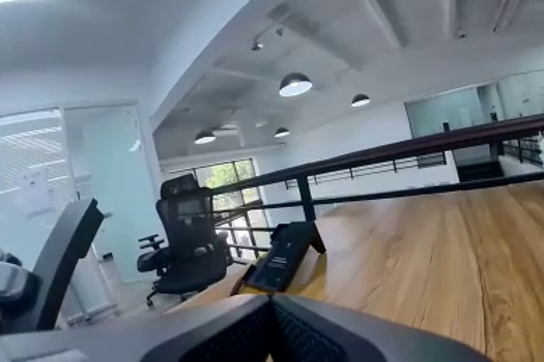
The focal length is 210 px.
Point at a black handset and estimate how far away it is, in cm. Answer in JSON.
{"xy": [291, 239], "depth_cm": 48.2}
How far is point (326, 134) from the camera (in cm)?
628.7
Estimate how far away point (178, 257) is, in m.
1.717
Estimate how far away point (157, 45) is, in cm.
228.0
